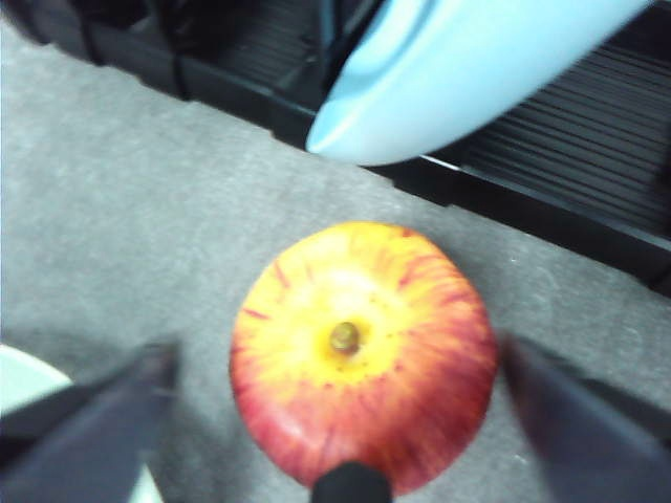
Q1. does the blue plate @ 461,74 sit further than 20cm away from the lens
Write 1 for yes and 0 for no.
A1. 0

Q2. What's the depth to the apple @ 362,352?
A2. 10.9cm.

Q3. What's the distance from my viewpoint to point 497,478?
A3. 10.6cm or so.

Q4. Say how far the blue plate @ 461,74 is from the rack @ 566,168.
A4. 12.7cm

